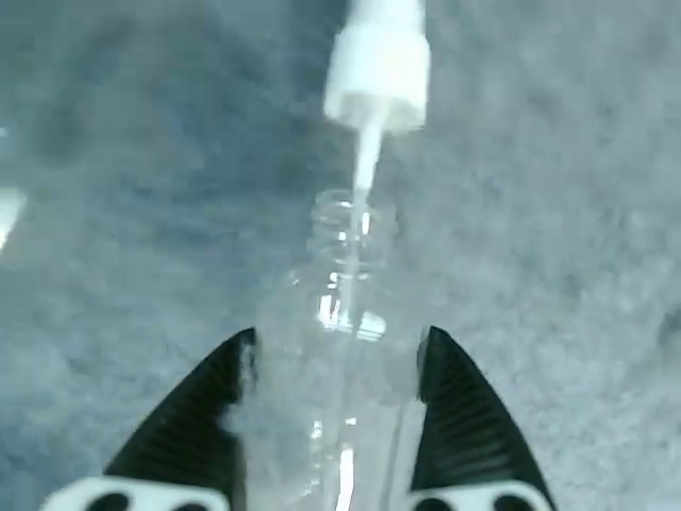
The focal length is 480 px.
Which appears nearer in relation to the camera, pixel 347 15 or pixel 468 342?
pixel 347 15

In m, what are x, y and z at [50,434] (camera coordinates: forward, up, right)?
(0.164, -0.061, -0.103)

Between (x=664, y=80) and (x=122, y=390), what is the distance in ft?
0.627

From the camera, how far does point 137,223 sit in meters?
0.141

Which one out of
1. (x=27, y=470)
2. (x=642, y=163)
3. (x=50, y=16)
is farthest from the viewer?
(x=27, y=470)

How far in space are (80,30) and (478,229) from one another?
12.2cm

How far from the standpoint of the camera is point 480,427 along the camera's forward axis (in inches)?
3.58

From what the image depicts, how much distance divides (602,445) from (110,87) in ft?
0.661

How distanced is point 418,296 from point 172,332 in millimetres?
80

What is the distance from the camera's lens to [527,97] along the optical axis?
13.5cm

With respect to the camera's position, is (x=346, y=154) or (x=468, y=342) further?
(x=468, y=342)

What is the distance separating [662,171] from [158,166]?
0.486ft

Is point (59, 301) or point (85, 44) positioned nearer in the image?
point (85, 44)

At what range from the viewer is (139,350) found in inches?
6.13

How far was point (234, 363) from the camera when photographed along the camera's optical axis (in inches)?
4.17

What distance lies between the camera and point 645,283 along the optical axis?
15.7cm

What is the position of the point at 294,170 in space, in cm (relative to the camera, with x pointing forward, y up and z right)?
(13.8, 2.5, -1.7)

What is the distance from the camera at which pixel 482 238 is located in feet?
0.488

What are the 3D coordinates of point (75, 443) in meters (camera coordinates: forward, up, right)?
(0.165, -0.064, -0.096)

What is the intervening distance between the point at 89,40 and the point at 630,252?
168mm

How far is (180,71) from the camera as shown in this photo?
0.128m

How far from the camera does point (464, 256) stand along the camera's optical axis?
0.150 metres

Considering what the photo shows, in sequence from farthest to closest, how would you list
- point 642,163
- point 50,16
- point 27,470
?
1. point 27,470
2. point 642,163
3. point 50,16
